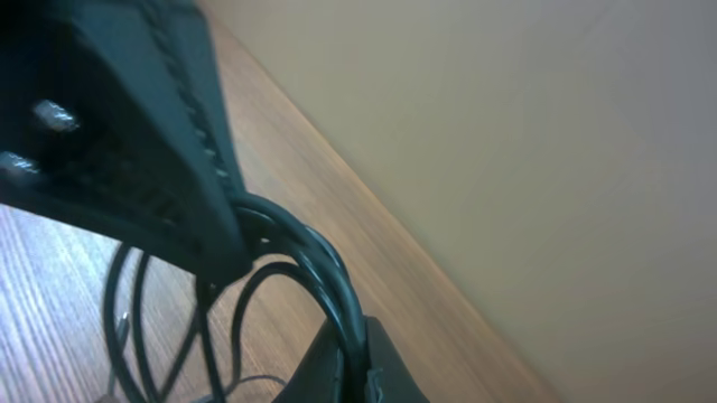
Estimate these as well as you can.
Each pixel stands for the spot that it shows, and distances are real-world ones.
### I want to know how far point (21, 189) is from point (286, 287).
approximately 40.1 centimeters

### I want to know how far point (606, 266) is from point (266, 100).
approximately 67.1 centimeters

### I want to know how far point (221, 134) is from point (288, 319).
approximately 38.2 centimeters

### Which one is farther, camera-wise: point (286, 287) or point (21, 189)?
point (286, 287)

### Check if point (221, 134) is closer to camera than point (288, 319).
yes

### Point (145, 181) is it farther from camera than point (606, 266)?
no

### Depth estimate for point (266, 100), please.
approximately 75.8 centimeters

